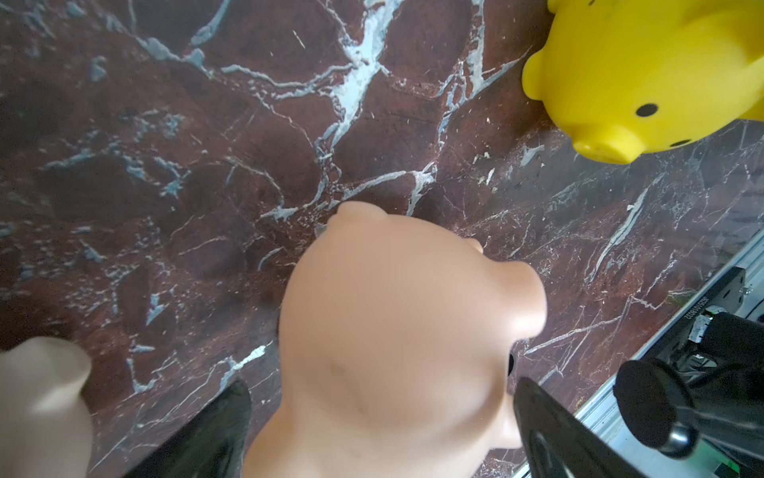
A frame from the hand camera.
1. What 3D move, in the hand's own frame, puts the fingertips on the bright yellow plastic pig?
12.1 centimeters to the right, 9.6 centimeters up, 7.9 centimeters forward.
